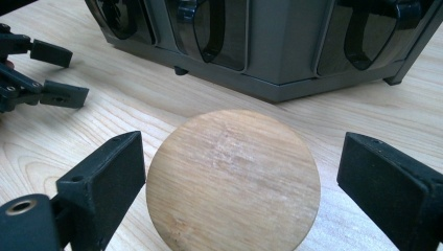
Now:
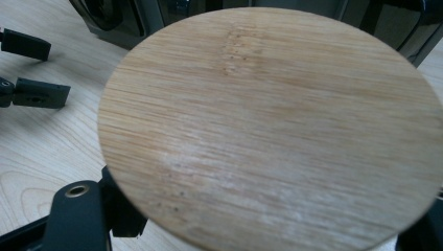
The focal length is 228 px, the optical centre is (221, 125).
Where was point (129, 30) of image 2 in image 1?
[142, 39]
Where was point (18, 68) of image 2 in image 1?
[43, 74]
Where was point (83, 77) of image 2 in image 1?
[99, 82]
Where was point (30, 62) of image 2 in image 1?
[54, 68]
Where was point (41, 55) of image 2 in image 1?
[63, 63]
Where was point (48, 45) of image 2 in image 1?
[70, 54]
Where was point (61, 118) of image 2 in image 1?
[79, 117]
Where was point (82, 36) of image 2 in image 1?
[99, 46]
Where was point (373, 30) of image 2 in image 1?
[362, 37]
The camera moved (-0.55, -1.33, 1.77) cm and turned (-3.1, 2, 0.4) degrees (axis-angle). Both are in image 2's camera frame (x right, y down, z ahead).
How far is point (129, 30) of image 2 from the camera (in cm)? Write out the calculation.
In image 1: (142, 39)
Lens distortion: small
Without the rotation = (142, 39) rotated by (3.1, -2, -0.4) degrees = (130, 24)
Disparity in y = 24 - 30 = -6 px, too small to triangulate
Estimated depth ≈ 22.6 cm
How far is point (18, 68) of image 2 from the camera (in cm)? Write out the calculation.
In image 1: (43, 74)
Lens distortion: small
Without the rotation = (43, 74) rotated by (3.1, -2, -0.4) degrees = (27, 61)
Disparity in x = 27 - 18 = 9 px, too small to triangulate
Estimated depth ≈ 26.3 cm
